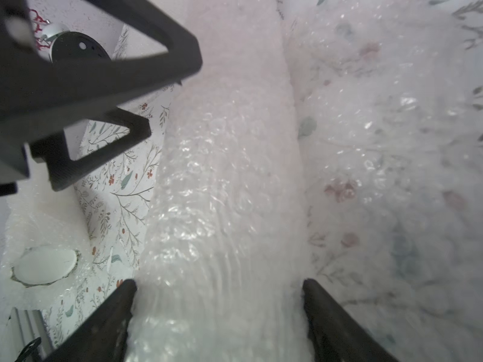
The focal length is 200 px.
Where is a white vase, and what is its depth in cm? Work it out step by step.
Pixel: (44, 267)
Edge pixels: (5, 231), (88, 239)
Apparent size = sqrt((88 - 5)^2 + (239 - 231)^2) = 83 px
Actual size: about 11.7 cm
Depth = focal length * actual size / apparent size = 200 * 11.7 / 83 = 28.2 cm
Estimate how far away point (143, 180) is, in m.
0.278
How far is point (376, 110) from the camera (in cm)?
12.9
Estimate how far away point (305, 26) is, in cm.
18.1
